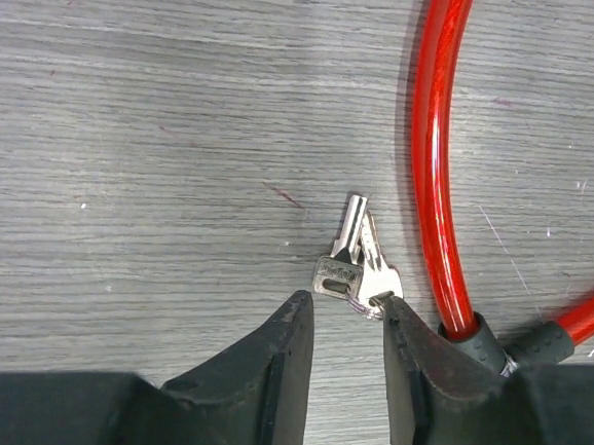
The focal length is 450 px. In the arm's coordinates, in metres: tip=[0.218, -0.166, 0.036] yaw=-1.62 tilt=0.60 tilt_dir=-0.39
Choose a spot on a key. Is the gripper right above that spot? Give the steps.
Key: pixel (336, 282)
Where the gripper would land: (333, 279)
Error right in the image ≈ 0.001 m
Error up in the image ≈ -0.001 m
Image right, in the arm's axes = (cos(yaw), sin(yaw)) = (cos(-1.62), sin(-1.62)) = (-0.049, -0.999)
Image up, in the arm's axes = (-sin(yaw), cos(yaw)) = (0.999, -0.049)
Move = error right * image right + error up * image up = 0.001 * (-0.049, -0.999) + (-0.001) * (0.999, -0.049) = (-0.001, -0.001) m
Goal = tip + move = (0.218, -0.166) + (-0.001, -0.001) = (0.217, -0.167) m
Distance to move = sqrt((-0.001)^2 + (-0.001)^2) = 0.001 m
Lined up (within 0.02 m)? 0.001 < 0.02, so yes
